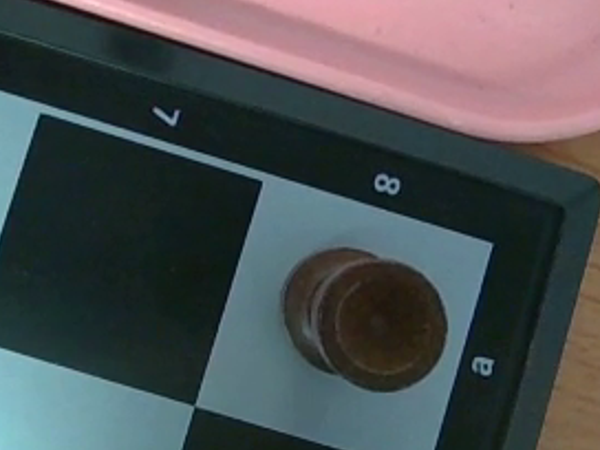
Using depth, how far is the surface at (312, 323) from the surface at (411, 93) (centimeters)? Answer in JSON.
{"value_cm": 4}

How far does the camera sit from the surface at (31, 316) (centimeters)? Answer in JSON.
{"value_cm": 11}

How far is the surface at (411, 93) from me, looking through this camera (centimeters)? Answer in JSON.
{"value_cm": 12}

